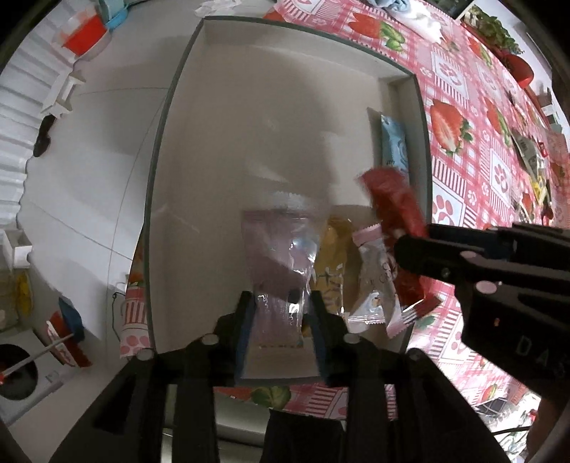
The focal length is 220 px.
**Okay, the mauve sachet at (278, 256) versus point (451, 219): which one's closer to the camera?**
The mauve sachet at (278, 256).

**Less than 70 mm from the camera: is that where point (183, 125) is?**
No.

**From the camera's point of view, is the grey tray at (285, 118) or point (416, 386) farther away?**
The grey tray at (285, 118).

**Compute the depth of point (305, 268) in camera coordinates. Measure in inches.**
4.4 in.

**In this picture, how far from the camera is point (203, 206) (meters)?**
0.142 m.

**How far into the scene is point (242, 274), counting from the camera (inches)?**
5.9 in.

